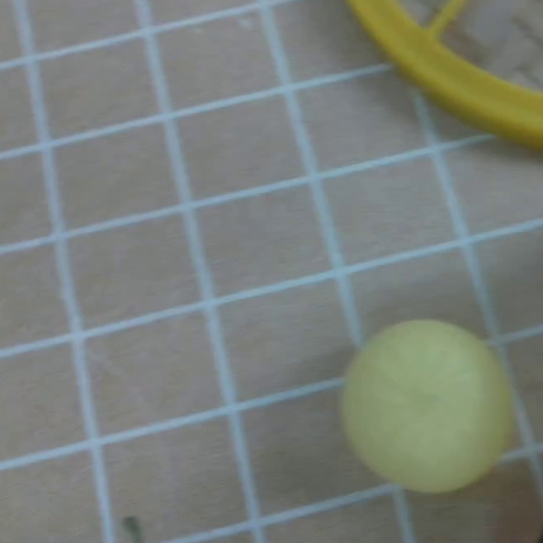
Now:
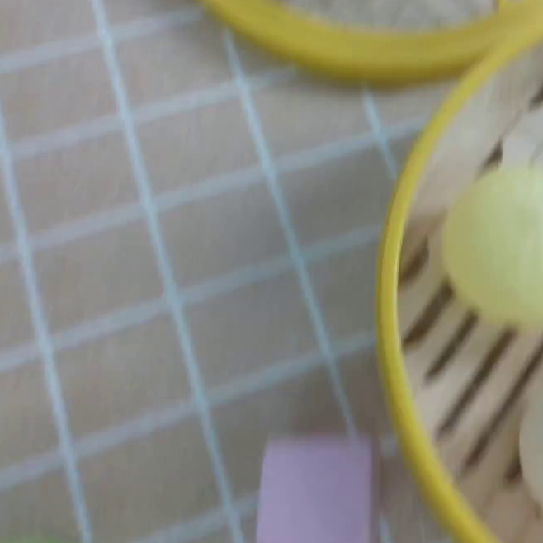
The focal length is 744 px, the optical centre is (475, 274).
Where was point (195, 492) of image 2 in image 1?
out of view
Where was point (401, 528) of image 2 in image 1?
out of view
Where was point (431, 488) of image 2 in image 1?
out of view
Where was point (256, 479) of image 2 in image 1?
out of view
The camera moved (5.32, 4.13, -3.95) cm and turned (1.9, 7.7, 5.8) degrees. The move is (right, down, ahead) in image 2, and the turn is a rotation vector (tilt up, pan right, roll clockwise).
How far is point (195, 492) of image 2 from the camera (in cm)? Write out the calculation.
Match in image 1: out of view, so can't triangulate
Estimated depth ≈ 26.9 cm
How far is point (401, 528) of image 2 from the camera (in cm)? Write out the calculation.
Match in image 1: out of view, so can't triangulate
Estimated depth ≈ 27.2 cm
